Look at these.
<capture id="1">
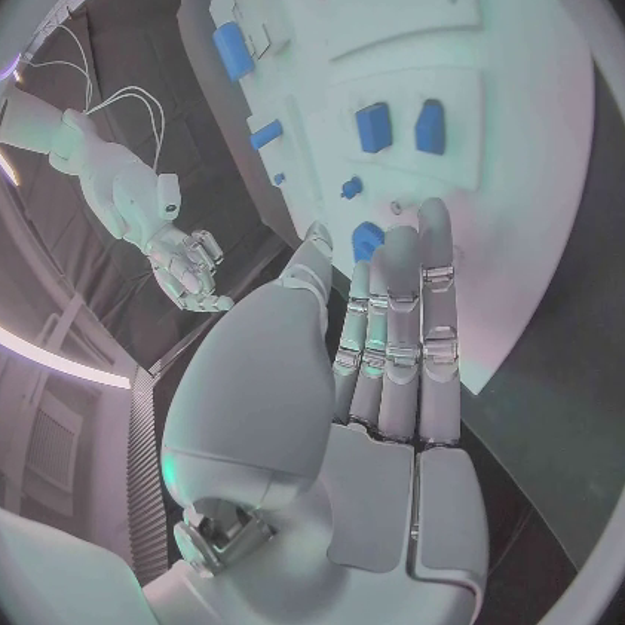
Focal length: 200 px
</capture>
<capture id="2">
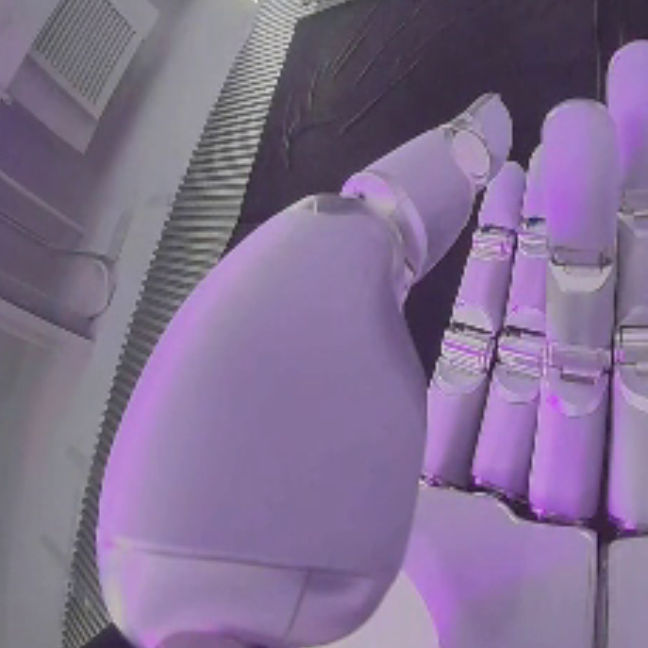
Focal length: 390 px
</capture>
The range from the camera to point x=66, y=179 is 155.3 cm.
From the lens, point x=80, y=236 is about 162.2 cm away.
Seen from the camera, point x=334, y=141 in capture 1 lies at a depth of 15.3 cm.
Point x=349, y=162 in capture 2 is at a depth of 95.1 cm.
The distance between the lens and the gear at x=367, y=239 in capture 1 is 17.3 cm.
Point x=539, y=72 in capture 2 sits 72.1 cm from the camera.
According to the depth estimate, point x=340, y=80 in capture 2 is 106.4 cm from the camera.
